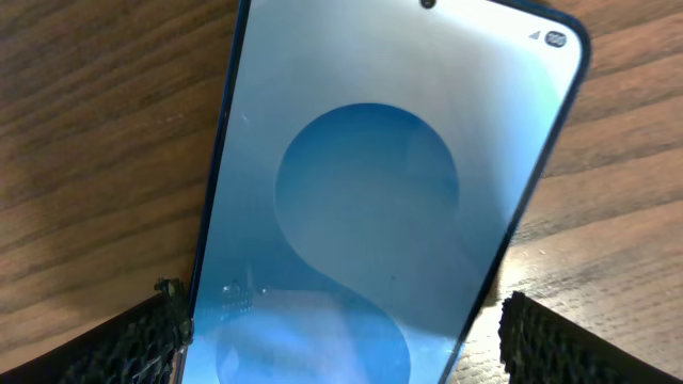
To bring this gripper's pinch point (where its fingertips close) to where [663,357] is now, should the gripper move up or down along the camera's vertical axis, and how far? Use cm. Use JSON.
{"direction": "down", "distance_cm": 1.8}

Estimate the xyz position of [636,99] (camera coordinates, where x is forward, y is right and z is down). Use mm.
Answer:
(86, 73, -23)

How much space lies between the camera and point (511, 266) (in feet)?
0.32

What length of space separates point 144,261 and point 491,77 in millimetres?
102

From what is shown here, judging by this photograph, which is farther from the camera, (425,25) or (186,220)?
(186,220)

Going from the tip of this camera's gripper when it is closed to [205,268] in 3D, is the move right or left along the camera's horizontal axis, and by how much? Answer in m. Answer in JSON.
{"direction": "left", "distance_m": 0.036}

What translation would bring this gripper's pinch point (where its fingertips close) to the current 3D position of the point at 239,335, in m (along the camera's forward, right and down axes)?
(0.002, -0.029, 0.007)

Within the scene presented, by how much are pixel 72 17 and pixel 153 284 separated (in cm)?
7.1

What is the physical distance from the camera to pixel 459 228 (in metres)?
0.09

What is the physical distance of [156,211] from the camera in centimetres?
9.3

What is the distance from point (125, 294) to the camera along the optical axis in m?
0.10

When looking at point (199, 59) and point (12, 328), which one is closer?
point (199, 59)

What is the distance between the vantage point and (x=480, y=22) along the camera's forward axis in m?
0.07

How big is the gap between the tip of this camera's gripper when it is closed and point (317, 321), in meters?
0.007

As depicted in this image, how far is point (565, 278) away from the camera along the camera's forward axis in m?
0.10

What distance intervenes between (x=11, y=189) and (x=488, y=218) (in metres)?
0.12

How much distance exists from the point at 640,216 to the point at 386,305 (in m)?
0.07

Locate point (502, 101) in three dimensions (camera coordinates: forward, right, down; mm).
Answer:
(78, 36, -21)

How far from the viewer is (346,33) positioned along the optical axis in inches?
2.92

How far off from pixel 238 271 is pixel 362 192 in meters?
0.04

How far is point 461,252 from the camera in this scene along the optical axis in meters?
0.09

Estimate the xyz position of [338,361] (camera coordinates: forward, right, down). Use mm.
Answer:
(99, -2, 48)

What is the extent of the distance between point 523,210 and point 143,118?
0.10 m

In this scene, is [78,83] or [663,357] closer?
[78,83]

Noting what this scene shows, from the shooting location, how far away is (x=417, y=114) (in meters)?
0.08
